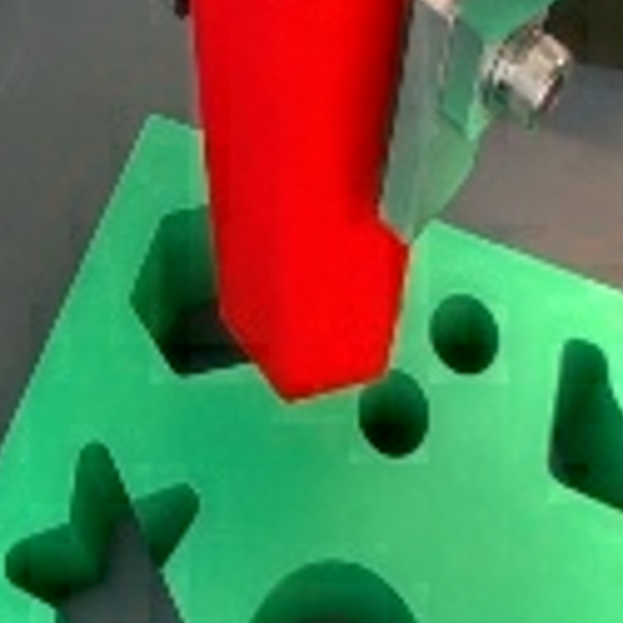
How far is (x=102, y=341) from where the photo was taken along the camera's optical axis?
0.250m

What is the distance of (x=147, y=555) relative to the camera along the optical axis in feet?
0.895

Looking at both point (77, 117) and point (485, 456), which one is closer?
point (485, 456)

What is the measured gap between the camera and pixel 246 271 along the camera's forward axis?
0.164 metres

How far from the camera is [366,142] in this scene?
0.448 feet

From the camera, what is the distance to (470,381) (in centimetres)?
24.9

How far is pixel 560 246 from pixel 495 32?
241mm

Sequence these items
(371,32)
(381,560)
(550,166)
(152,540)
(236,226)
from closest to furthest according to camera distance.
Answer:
(371,32), (236,226), (381,560), (152,540), (550,166)

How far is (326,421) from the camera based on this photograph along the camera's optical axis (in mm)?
242

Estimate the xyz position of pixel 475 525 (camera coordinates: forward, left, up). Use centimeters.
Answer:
(23.2, -4.7, -4.6)

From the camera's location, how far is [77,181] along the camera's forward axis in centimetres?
33.4

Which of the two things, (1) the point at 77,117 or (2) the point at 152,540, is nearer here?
(2) the point at 152,540

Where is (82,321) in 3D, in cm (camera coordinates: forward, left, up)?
(25.2, 7.5, -0.2)

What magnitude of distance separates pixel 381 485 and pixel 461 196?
13.3 centimetres

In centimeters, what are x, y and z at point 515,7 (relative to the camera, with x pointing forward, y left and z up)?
(10.2, -2.7, 3.0)

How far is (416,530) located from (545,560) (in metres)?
0.036

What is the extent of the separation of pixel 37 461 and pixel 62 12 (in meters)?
0.203

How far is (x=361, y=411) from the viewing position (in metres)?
0.256

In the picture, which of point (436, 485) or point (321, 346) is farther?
point (436, 485)

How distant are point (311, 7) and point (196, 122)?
24.4 centimetres

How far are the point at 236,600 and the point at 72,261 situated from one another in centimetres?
14.6

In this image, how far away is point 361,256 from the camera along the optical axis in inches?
6.22

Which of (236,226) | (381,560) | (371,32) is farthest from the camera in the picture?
(381,560)
